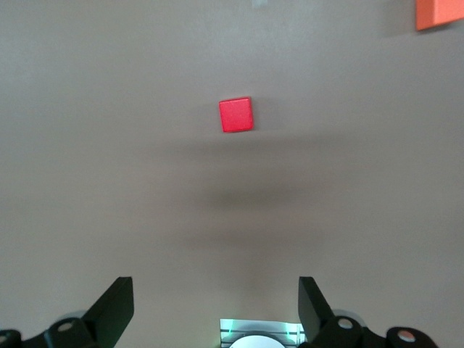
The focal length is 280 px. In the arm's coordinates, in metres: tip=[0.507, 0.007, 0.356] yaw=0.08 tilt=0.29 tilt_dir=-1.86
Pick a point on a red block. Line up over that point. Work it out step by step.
Red block: pixel (235, 112)
Going straight down, the gripper lands at: (249, 141)
Gap right in the image ≈ -0.017 m
Gap up in the image ≈ 0.058 m
Image right, in the arm's axes = (cos(yaw), sin(yaw)) = (cos(0.08), sin(0.08)) = (0.997, 0.080)
Image up, in the arm's axes = (-sin(yaw), cos(yaw)) = (-0.080, 0.997)
Move = gap right · image right + gap up · image up = -0.017 · (0.997, 0.080) + 0.058 · (-0.080, 0.997) = (-0.022, 0.056) m
New position = tip + move = (0.507, 0.007) + (-0.022, 0.056) = (0.485, 0.063) m
Length of the move = √((-0.022)² + 0.056²) = 0.060 m
Lined up to begin with (within 0.02 m)? 0.060 ≥ 0.02, so no
